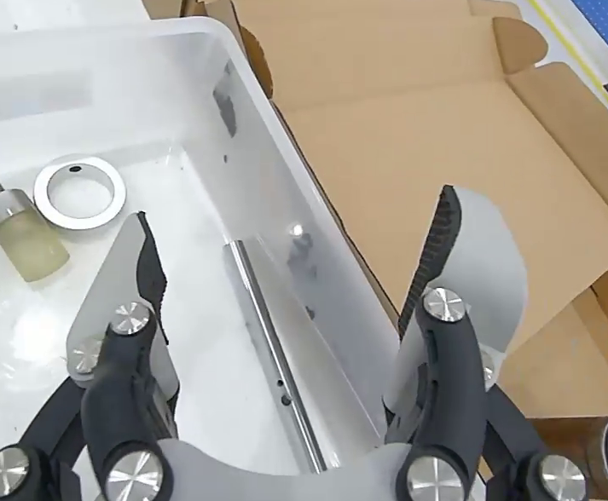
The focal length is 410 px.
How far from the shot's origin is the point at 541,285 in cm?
29.8

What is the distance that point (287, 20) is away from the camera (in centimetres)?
28.2

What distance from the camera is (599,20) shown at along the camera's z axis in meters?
2.087

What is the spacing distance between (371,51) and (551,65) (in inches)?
8.16

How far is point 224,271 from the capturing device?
10.58 inches

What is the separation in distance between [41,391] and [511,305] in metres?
0.220

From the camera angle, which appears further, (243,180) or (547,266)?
(547,266)

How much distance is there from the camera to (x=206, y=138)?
0.270 metres

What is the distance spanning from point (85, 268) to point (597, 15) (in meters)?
2.825

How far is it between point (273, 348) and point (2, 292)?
14.9 cm

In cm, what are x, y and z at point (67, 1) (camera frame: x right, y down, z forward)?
(-18.0, -18.5, 28.8)

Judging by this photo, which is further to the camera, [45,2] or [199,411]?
[45,2]

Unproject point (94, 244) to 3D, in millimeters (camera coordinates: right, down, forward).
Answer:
(-125, -3, 242)

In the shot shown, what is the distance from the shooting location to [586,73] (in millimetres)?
2097

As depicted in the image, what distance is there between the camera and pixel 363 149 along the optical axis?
0.292 metres

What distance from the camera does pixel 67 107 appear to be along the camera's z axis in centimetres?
22.1

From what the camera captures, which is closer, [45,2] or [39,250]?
[39,250]
